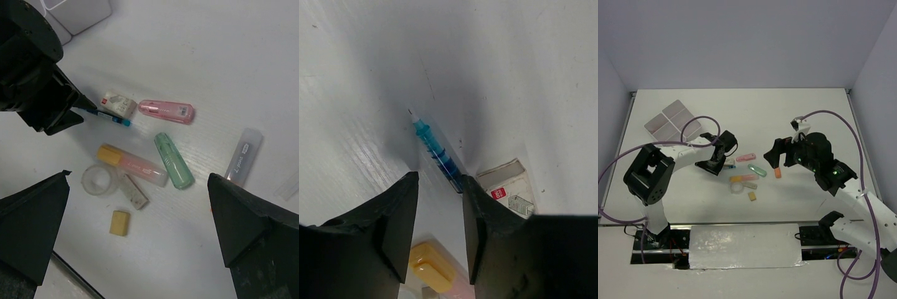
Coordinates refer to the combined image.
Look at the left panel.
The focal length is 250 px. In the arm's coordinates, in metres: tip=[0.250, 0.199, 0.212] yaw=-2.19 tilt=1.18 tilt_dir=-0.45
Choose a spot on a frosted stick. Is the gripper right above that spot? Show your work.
Frosted stick: at (243, 156)
Spot straight below the gripper: (198, 199)
Offset right in the picture ≈ 0.061 m
Offset up in the picture ≈ 0.049 m
Picture right, in the arm's axes = (cos(yaw), sin(yaw)) = (cos(-2.19), sin(-2.19)) = (-0.580, -0.814)
Picture up, in the arm's axes = (-sin(yaw), cos(yaw)) = (0.814, -0.580)
Move = offset right * picture right + offset up * picture up = 0.061 * (-0.580, -0.814) + 0.049 * (0.814, -0.580) = (0.005, -0.078) m
New position = tip + move = (0.250, 0.199) + (0.005, -0.078) = (0.255, 0.121) m
Length of the move = sqrt(0.005^2 + (-0.078)^2) = 0.078 m
Lined up (within 0.02 m)? 0.078 >= 0.02, so no
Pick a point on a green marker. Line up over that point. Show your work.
Green marker: at (174, 161)
Spot straight below the gripper: (198, 199)
Offset right in the picture ≈ -0.028 m
Offset up in the picture ≈ 0.051 m
Picture right, in the arm's axes = (cos(yaw), sin(yaw)) = (cos(-2.19), sin(-2.19)) = (-0.580, -0.814)
Picture up, in the arm's axes = (-sin(yaw), cos(yaw)) = (0.814, -0.580)
Move = offset right * picture right + offset up * picture up = -0.028 * (-0.580, -0.814) + 0.051 * (0.814, -0.580) = (0.058, -0.007) m
New position = tip + move = (0.250, 0.199) + (0.058, -0.007) = (0.308, 0.192) m
Length of the move = sqrt(0.058^2 + (-0.007)^2) = 0.058 m
Lined up to begin with (within 0.02 m)? 0.058 >= 0.02, so no
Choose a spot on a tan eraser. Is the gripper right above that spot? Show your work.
Tan eraser: at (119, 222)
Spot straight below the gripper: (198, 199)
Offset right in the picture ≈ -0.110 m
Offset up in the picture ≈ -0.030 m
Picture right, in the arm's axes = (cos(yaw), sin(yaw)) = (cos(-2.19), sin(-2.19)) = (-0.580, -0.814)
Picture up, in the arm's axes = (-sin(yaw), cos(yaw)) = (0.814, -0.580)
Move = offset right * picture right + offset up * picture up = -0.110 * (-0.580, -0.814) + (-0.030) * (0.814, -0.580) = (0.039, 0.107) m
New position = tip + move = (0.250, 0.199) + (0.039, 0.107) = (0.289, 0.306) m
Length of the move = sqrt(0.039^2 + 0.107^2) = 0.114 m
Lined up (within 0.02 m)? 0.114 >= 0.02, so no
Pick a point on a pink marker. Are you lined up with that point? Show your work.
Pink marker: at (166, 111)
Spot straight below the gripper: (198, 199)
Offset right in the picture ≈ -0.036 m
Offset up in the picture ≈ 0.126 m
Picture right, in the arm's axes = (cos(yaw), sin(yaw)) = (cos(-2.19), sin(-2.19)) = (-0.580, -0.814)
Picture up, in the arm's axes = (-sin(yaw), cos(yaw)) = (0.814, -0.580)
Move = offset right * picture right + offset up * picture up = -0.036 * (-0.580, -0.814) + 0.126 * (0.814, -0.580) = (0.123, -0.044) m
New position = tip + move = (0.250, 0.199) + (0.123, -0.044) = (0.373, 0.155) m
Length of the move = sqrt(0.123^2 + (-0.044)^2) = 0.131 m
Lined up (within 0.02 m)? 0.131 >= 0.02, so no
